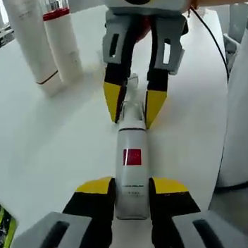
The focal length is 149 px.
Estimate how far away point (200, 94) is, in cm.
21.6
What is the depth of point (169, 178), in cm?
13.1
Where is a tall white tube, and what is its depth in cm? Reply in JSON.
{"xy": [30, 30], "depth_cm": 14.8}
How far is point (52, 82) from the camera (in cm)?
21.6
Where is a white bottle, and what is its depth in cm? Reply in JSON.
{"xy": [131, 167], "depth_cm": 11.4}
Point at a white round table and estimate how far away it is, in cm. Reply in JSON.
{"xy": [23, 137], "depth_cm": 17.2}
